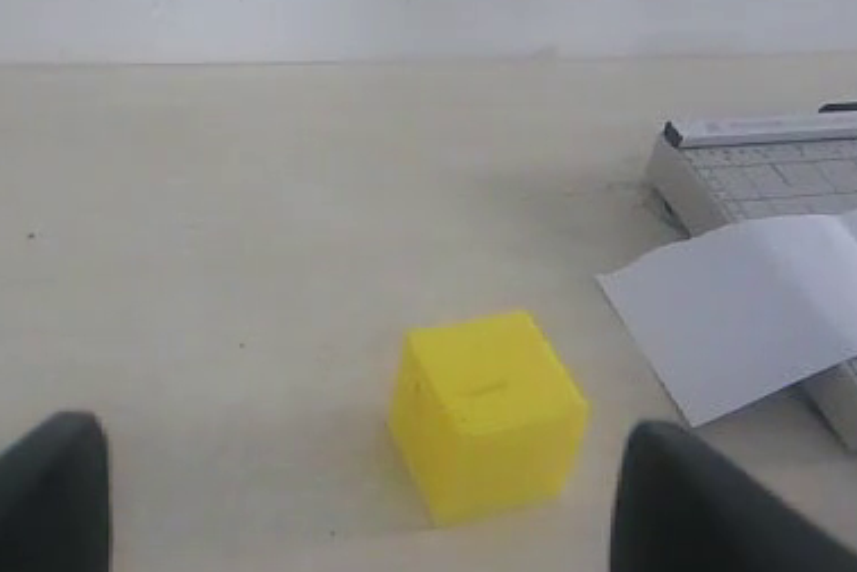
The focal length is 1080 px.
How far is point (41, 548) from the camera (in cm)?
9.5
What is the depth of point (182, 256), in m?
0.582
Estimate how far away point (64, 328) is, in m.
0.534
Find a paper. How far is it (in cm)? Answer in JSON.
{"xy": [758, 304], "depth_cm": 56.0}
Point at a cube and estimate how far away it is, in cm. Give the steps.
Location: (487, 414)
Opposite edges: (464, 323), (513, 507)
Span in the image = √((513 - 464)² + (507 - 323)²) = 190 px
Physical span ≈ 8.3 cm
Depth = focal length · physical span / span in the image = 1080 · 8.3 / 190 = 47.2 cm
